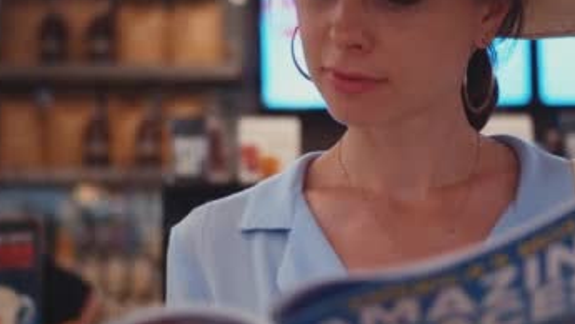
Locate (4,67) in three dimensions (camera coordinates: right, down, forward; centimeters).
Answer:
(-122, -41, 559)

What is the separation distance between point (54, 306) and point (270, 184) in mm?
2644

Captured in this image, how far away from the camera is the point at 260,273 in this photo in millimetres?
1377

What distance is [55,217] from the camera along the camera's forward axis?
217 inches

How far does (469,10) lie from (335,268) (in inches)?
12.0

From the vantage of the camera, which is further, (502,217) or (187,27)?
(187,27)

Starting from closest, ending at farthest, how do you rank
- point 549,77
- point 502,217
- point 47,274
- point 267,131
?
point 502,217 → point 267,131 → point 47,274 → point 549,77

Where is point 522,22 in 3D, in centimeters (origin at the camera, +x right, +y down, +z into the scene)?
(28, -17, 152)

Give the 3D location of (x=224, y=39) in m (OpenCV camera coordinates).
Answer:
(-0.28, -0.54, 5.65)

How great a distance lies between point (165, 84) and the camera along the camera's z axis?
18.8 ft

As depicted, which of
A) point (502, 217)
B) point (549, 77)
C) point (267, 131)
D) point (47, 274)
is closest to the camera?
point (502, 217)

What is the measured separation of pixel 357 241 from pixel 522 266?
2.23 feet

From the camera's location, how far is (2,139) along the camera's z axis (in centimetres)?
573

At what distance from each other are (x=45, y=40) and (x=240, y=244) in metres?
4.40

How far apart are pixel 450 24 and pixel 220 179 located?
1.84 metres

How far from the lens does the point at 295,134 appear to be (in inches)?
130

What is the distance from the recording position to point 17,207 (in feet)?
18.4

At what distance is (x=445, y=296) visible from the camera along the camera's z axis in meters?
0.72

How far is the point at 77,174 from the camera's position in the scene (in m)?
5.52

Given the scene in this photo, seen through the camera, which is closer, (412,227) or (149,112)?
(412,227)

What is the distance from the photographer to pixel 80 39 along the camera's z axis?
18.9ft

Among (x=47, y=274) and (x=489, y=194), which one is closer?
(x=489, y=194)

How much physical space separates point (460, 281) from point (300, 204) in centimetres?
72
